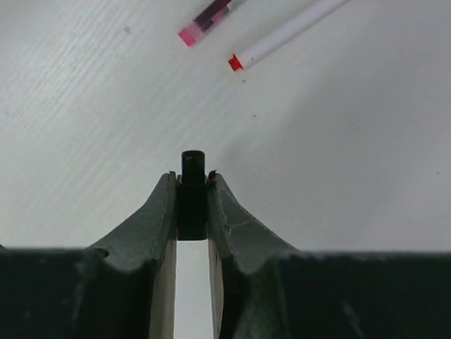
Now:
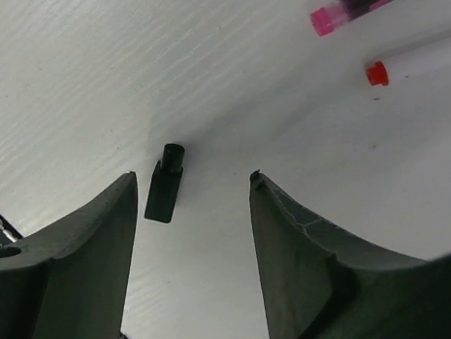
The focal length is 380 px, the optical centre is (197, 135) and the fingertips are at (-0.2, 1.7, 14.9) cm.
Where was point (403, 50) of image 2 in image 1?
[248, 44]
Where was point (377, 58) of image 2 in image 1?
[232, 53]
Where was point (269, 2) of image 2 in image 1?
[150, 33]
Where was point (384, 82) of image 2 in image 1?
[240, 67]
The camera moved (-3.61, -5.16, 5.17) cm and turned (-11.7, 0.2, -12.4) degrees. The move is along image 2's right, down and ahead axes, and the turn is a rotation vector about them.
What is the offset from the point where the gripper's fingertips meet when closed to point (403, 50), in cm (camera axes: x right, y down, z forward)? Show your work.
Match in image 1: (248, 44)
Lens distortion: small
Without the rotation = (248, 44) rotated by (11.7, -0.2, 12.4) degrees = (279, -28)
Disparity in x = 279 - 403 = -124 px
Pixels from centre = 279 - 197 = 82 px
Depth = (focal length · move right - pixels from centre · move ahead) / disparity = (380 · (-3.61) - 82 · 5.17) / (-124) = (-1371.8 - 423.94) / (-124) = -1795.74 / (-124) = 14.5 cm
Right of the camera = (x - centre x) · depth / focal length = (403 - 197) · 14.5 / 380 = 7.9 cm
Down from the camera = (y - centre y) · depth / focal length = (50 - 135) · 14.5 / 380 = -3.2 cm
Offset = (right, down, depth) - fingertips = (7.9, -3.2, 14.5) - (-0.2, 1.7, 14.9) = (8.1, -4.9, -0.4) cm
Would the fingertips close on that exact spot? no
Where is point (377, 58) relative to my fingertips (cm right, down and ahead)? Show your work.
Match in image 1: (232, 53)
Lens distortion: small
Without the rotation = (232, 53) rotated by (11.7, -0.2, 12.4) degrees = (260, -22)
Disparity in x = 260 - 377 = -117 px
Pixels from centre = 260 - 197 = 63 px
Depth = (focal length · move right - pixels from centre · move ahead) / disparity = (380 · (-3.61) - 63 · 5.17) / (-117) = (-1371.8 - 325.71) / (-117) = -1697.51 / (-117) = 14.5 cm
Right of the camera = (x - centre x) · depth / focal length = (377 - 197) · 14.5 / 380 = 6.9 cm
Down from the camera = (y - centre y) · depth / focal length = (58 - 135) · 14.5 / 380 = -2.9 cm
Offset = (right, down, depth) - fingertips = (6.9, -2.9, 14.5) - (-0.2, 1.7, 14.9) = (7.1, -4.6, -0.4) cm
Would the fingertips close on that exact spot? no
